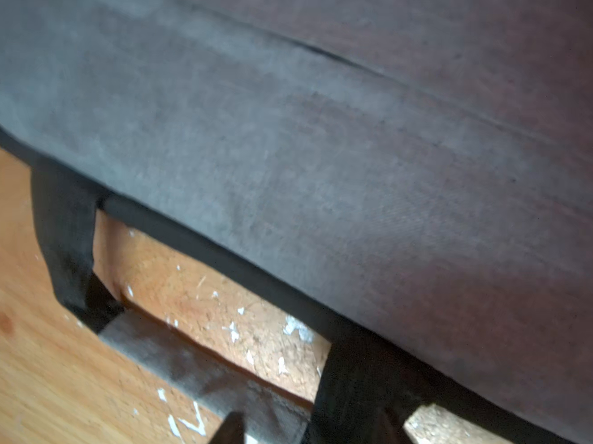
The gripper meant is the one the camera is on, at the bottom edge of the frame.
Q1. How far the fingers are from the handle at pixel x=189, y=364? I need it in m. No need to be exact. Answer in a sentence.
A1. From the end effector fingertips to the handle at pixel x=189, y=364 it is 0.07 m.

